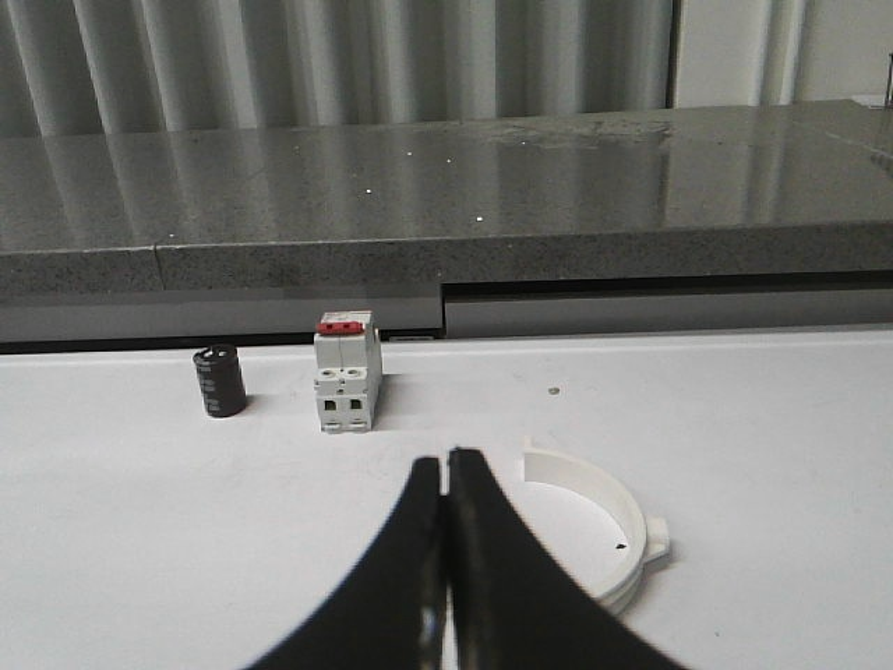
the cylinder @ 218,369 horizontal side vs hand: left
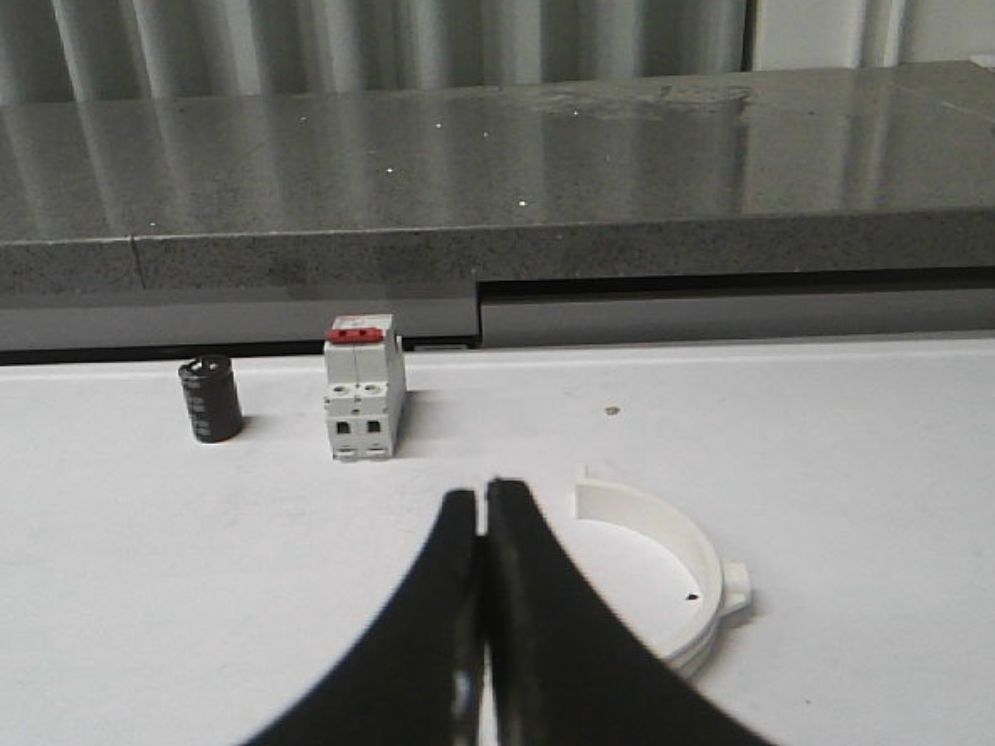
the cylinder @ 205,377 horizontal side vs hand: left
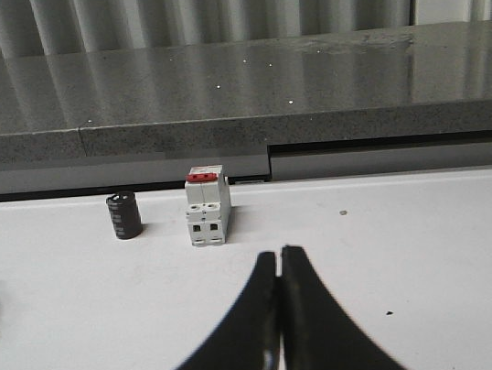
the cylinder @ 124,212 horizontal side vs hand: left
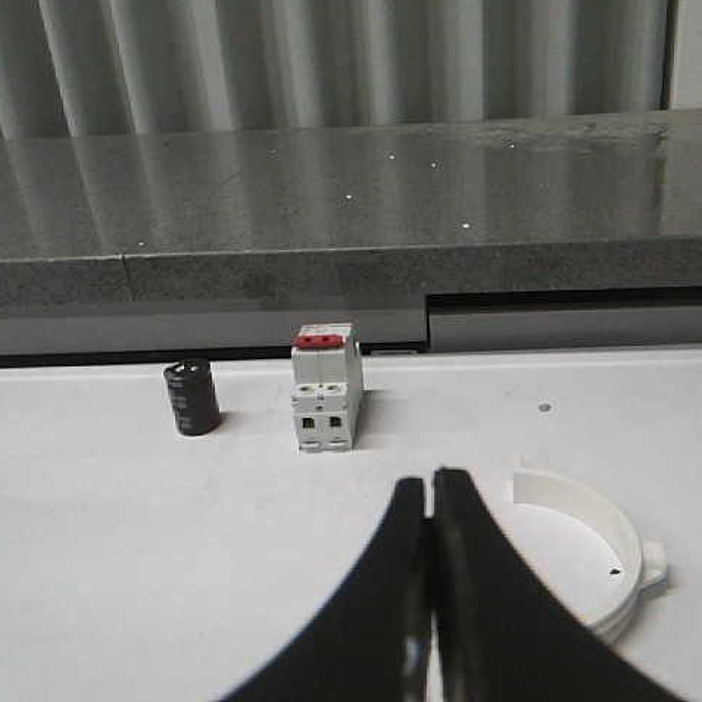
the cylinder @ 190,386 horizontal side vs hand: left
